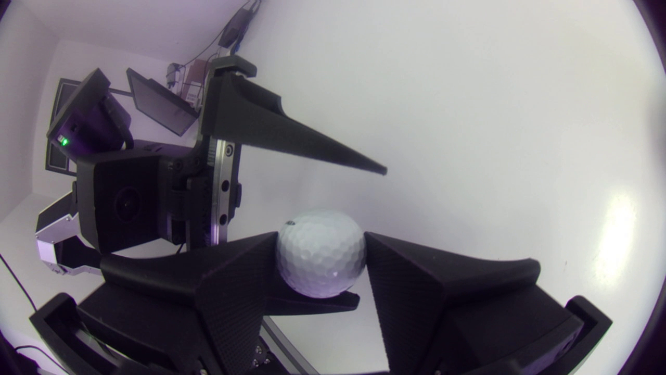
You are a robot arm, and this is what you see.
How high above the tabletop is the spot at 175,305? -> Its height is 19.8cm.
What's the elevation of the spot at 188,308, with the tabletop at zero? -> It's 19.4cm up.
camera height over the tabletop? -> It's 20.6cm up.
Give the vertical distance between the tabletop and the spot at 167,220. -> Its height is 19.3cm.
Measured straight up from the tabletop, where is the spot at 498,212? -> Its height is 0.0cm.
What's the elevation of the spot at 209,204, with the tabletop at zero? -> It's 16.9cm up.
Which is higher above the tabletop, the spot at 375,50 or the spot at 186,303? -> The spot at 186,303 is higher.
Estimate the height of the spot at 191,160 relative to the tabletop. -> It's 18.5cm up.
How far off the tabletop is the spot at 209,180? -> It's 17.2cm up.
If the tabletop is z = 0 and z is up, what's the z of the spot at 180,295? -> It's 19.6cm up.
